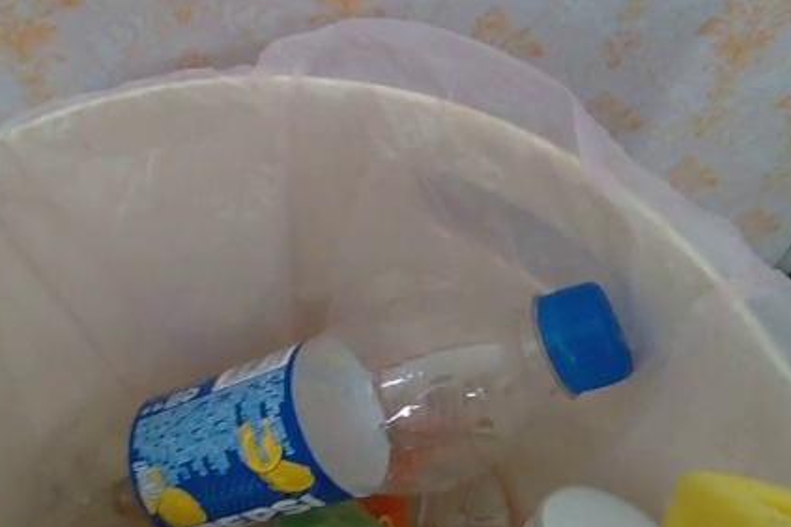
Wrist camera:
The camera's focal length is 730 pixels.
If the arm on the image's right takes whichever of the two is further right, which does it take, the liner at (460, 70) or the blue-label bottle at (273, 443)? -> the liner
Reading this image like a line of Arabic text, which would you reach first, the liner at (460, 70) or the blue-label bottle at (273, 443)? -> the liner
